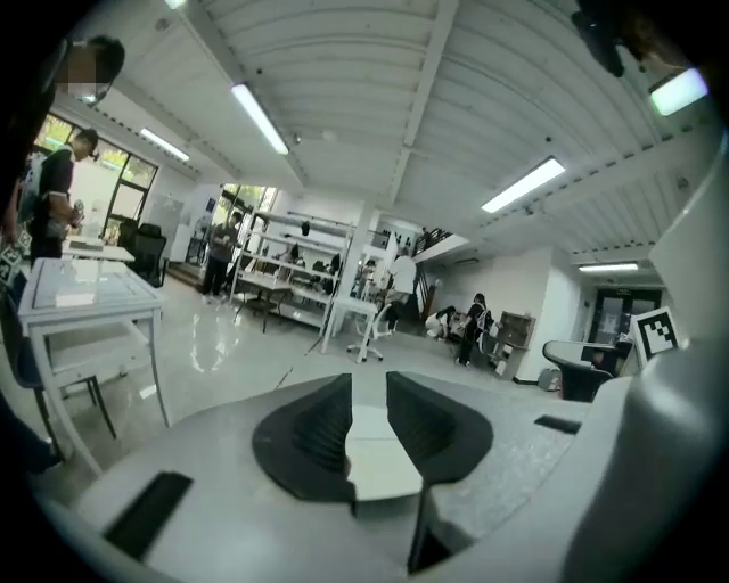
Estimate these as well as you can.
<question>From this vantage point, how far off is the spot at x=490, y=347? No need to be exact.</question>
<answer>335 cm</answer>
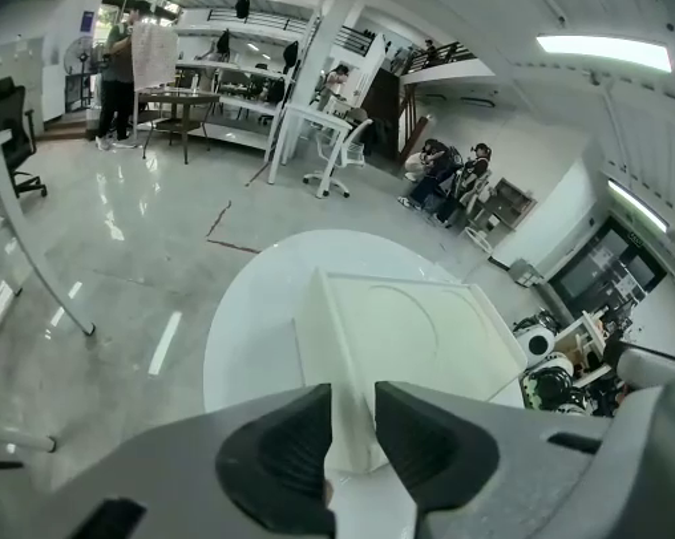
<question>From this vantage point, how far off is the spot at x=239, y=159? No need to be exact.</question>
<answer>206 cm</answer>
